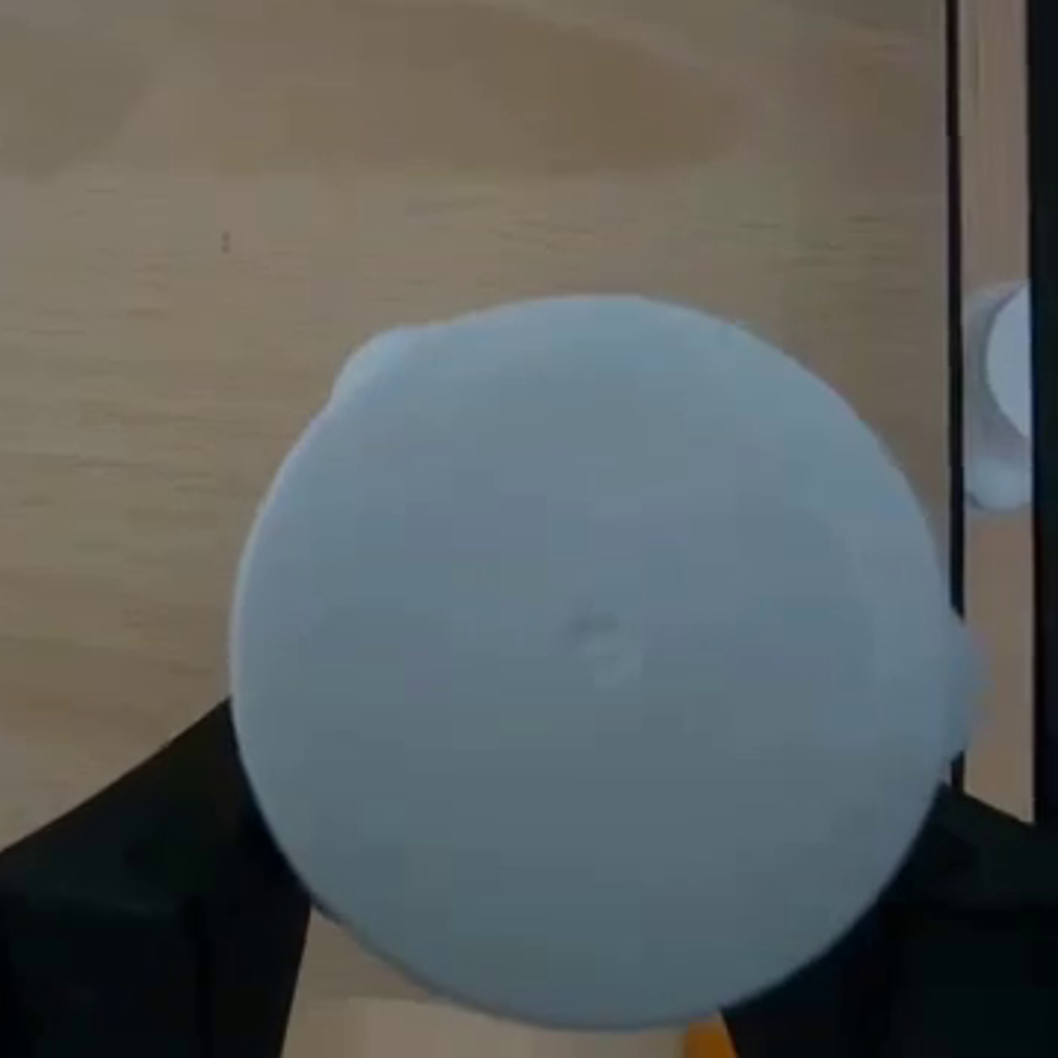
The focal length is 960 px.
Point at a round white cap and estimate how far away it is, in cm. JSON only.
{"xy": [604, 663], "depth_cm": 6.0}
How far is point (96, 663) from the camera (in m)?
0.14
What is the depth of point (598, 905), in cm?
5.9
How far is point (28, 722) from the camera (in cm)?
13.6
